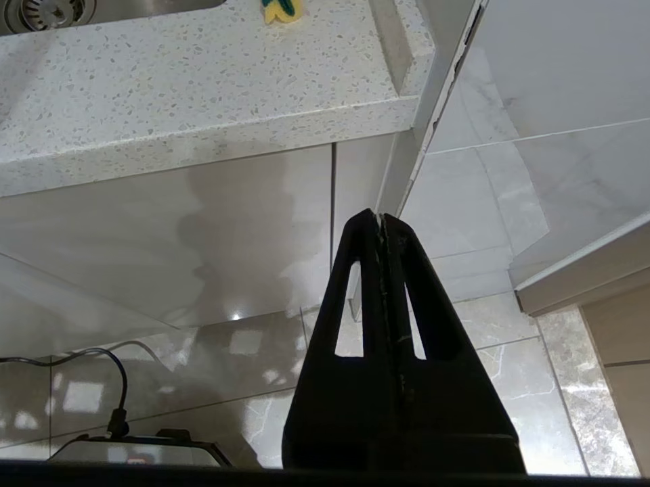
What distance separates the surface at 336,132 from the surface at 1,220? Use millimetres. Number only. 307
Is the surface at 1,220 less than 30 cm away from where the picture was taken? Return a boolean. false
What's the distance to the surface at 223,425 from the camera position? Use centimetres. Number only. 104
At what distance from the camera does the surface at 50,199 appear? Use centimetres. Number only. 37
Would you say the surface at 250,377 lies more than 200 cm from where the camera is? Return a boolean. false
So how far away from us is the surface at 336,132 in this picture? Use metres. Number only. 0.32
